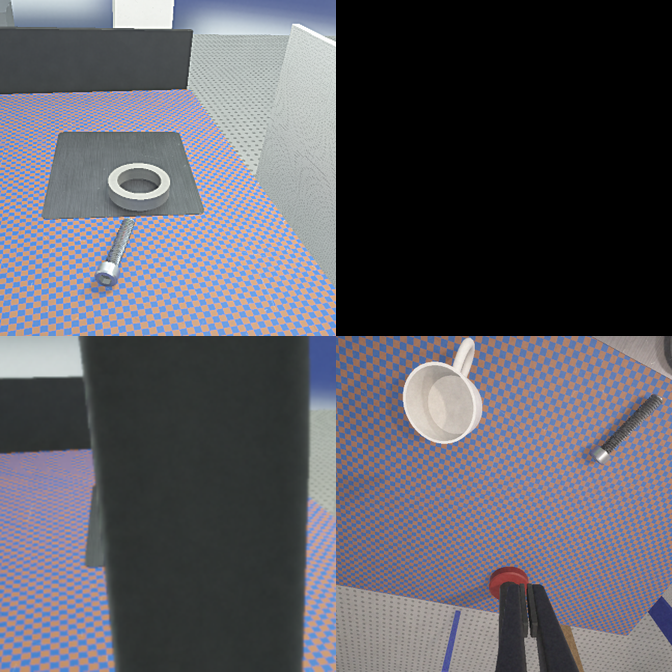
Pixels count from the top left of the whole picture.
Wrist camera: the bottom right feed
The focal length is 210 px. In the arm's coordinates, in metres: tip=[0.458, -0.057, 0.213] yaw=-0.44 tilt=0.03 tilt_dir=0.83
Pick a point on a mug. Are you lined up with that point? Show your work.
Mug: pixel (444, 398)
Going straight down, the gripper lands at: (508, 452)
Offset right in the picture ~ -0.095 m
Offset up in the picture ~ 0.079 m
Picture right, in the arm's axes = (cos(yaw), sin(yaw)) = (cos(-0.44), sin(-0.44)) = (0.905, -0.426)
Picture up, in the arm's axes = (-sin(yaw), cos(yaw)) = (0.426, 0.905)
Move = offset right * picture right + offset up * picture up = -0.095 * (0.905, -0.426) + 0.079 * (0.426, 0.905) = (-0.052, 0.112) m
Goal = tip + move = (0.458, -0.057) + (-0.052, 0.112) = (0.406, 0.055) m
Distance to move = sqrt((-0.052)**2 + 0.112**2) = 0.123 m
Lined up (within 0.02 m)? 0.123 >= 0.02, so no
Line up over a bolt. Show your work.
Bolt: pixel (625, 429)
Going straight down, the gripper lands at: (508, 452)
Offset right in the picture ~ 0.175 m
Offset up in the picture ~ 0.034 m
Picture right, in the arm's axes = (cos(yaw), sin(yaw)) = (cos(-0.44), sin(-0.44)) = (0.905, -0.426)
Picture up, in the arm's axes = (-sin(yaw), cos(yaw)) = (0.426, 0.905)
Move = offset right * picture right + offset up * picture up = 0.175 * (0.905, -0.426) + 0.034 * (0.426, 0.905) = (0.173, -0.044) m
Goal = tip + move = (0.458, -0.057) + (0.173, -0.044) = (0.631, -0.101) m
Distance to move = sqrt(0.173**2 + (-0.044)**2) = 0.179 m
Lined up already (within 0.02 m)? 0.179 >= 0.02, so no
